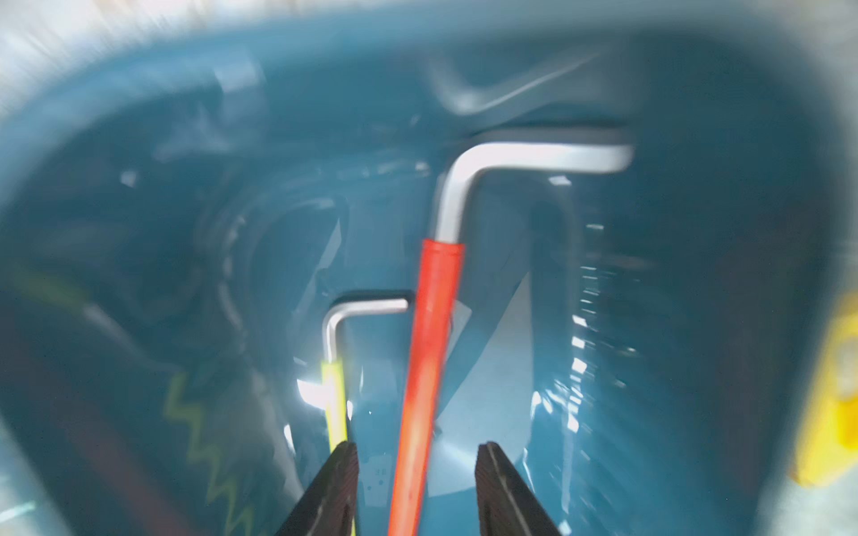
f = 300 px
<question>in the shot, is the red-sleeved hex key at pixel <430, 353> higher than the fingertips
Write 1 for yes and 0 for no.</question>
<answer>1.</answer>
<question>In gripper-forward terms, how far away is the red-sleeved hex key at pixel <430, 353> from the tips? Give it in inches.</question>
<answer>Roughly 1.1 inches.</answer>
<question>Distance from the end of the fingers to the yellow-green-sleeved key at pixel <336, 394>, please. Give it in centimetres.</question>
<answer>Roughly 4.5 centimetres.</answer>
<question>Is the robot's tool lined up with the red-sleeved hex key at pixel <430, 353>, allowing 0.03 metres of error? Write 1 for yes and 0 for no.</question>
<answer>1</answer>
